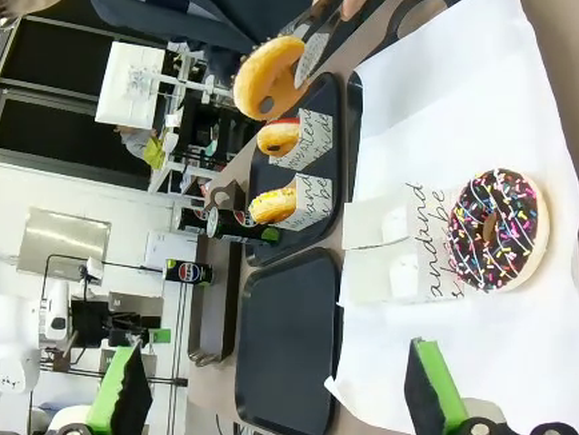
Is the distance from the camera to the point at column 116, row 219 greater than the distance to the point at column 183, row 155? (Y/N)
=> Y
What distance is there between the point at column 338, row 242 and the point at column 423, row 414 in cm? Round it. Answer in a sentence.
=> The distance is about 51 centimeters.
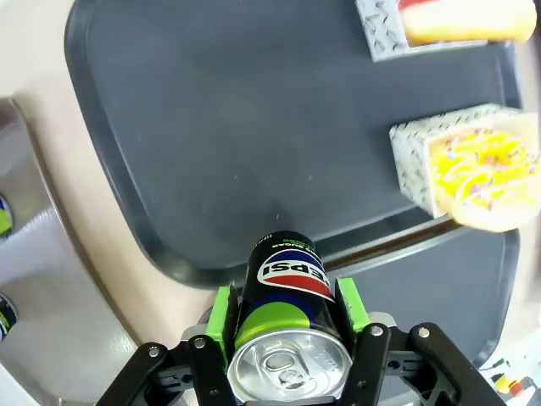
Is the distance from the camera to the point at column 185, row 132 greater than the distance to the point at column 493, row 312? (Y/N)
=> N
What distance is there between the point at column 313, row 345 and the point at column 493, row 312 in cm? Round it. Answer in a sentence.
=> The distance is about 33 centimeters.
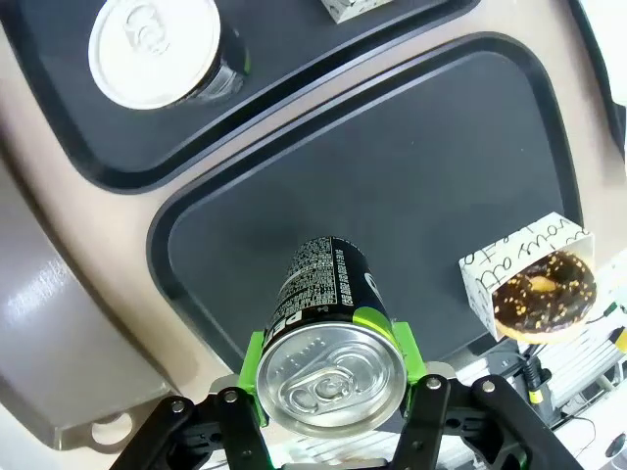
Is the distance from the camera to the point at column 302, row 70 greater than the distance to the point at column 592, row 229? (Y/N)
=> N
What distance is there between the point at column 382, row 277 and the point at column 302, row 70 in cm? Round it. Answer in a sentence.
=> The distance is about 17 centimeters.
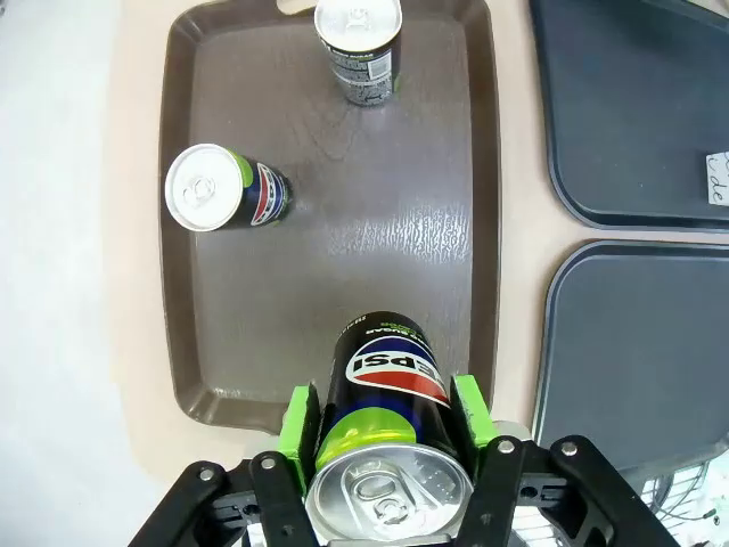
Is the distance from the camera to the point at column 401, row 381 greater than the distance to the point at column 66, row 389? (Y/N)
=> N
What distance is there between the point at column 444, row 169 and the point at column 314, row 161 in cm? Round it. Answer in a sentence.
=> The distance is about 11 centimeters.
